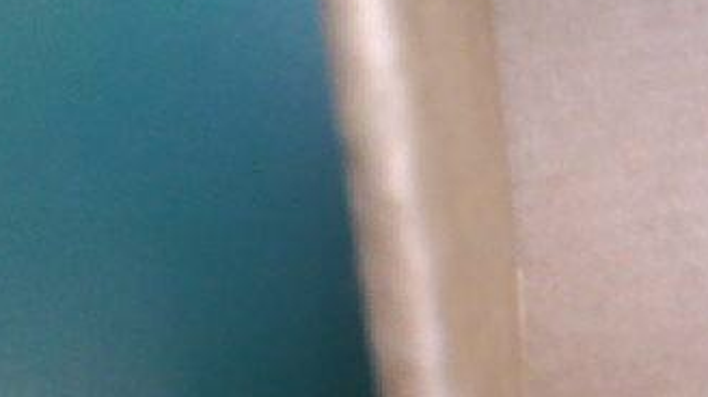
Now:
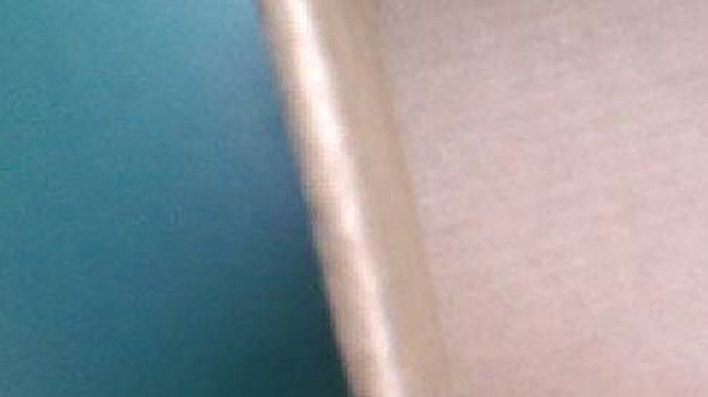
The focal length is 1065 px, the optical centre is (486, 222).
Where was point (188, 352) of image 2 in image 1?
[245, 346]
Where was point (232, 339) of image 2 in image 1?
[294, 335]
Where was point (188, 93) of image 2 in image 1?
[257, 51]
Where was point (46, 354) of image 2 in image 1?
[91, 337]
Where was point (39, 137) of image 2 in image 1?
[91, 93]
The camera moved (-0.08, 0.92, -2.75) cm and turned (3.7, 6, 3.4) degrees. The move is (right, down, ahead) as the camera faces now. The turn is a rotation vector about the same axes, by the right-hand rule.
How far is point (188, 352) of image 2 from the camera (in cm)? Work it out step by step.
Match in image 1: (245, 346)
Lens distortion: small
With the camera's turn undone = (245, 346) rotated by (-3.7, -6, -3.4) degrees = (132, 439)
Shift in y = 439 - 352 = 87 px
Pixels from centre = 439 - 222 = 217 px
Depth = (focal length * move down - pixels from centre * move ahead) / shift = (1065 * 0.92 - 217 * (-2.75)) / 87 = (979.8 - (-596.75)) / 87 = 1576.55 / 87 = 18.1 cm
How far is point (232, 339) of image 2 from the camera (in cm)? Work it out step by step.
Match in image 1: (294, 335)
Lens distortion: small
With the camera's turn undone = (294, 335) rotated by (-3.7, -6, -3.4) degrees = (183, 424)
Shift in y = 424 - 339 = 85 px
Pixels from centre = 424 - 222 = 202 px
Depth = (focal length * move down - pixels from centre * move ahead) / shift = (1065 * 0.92 - 202 * (-2.75)) / 85 = (979.8 - (-555.5)) / 85 = 1535.3 / 85 = 18.1 cm
